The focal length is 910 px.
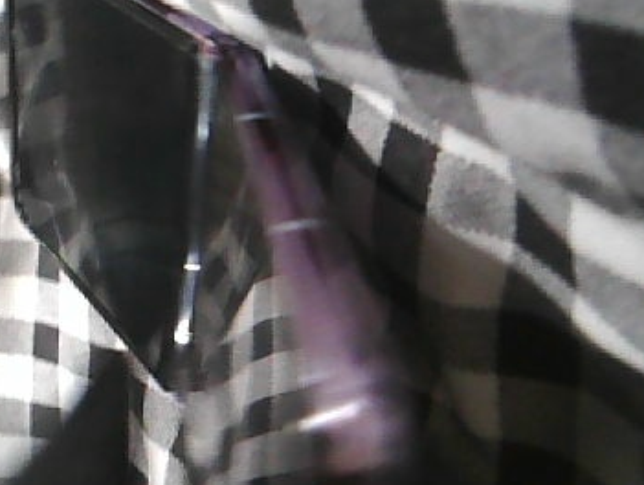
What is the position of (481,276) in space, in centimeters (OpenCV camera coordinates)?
(1.8, 0.4, 10.8)

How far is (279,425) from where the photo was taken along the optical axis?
0.112 meters

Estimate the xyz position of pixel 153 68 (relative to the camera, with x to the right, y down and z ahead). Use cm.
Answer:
(-2.6, -2.7, 13.9)

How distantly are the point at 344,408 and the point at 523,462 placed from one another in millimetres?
25

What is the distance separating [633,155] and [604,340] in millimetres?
31

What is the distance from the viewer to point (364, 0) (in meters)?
0.083

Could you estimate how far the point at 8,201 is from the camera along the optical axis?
0.210 metres

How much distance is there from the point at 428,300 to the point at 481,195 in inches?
0.70

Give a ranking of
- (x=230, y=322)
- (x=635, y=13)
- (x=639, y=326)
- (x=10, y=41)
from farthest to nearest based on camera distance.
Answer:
(x=10, y=41) → (x=230, y=322) → (x=639, y=326) → (x=635, y=13)

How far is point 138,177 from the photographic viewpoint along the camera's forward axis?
0.152 meters

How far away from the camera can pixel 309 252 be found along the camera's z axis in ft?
0.355

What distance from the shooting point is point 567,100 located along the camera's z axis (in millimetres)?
72

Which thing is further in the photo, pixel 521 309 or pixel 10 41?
pixel 10 41

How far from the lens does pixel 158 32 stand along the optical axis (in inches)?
5.26

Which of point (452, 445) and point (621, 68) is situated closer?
point (621, 68)

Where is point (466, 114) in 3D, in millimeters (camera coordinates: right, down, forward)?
(13, -12, 83)

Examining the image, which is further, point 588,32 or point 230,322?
point 230,322

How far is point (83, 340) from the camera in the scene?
211 millimetres

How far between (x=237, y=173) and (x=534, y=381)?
0.047m

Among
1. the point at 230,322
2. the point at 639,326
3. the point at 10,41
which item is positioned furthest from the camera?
the point at 10,41

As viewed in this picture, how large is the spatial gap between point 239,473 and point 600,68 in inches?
2.72

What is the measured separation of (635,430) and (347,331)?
1.18 inches

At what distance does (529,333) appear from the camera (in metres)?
0.105
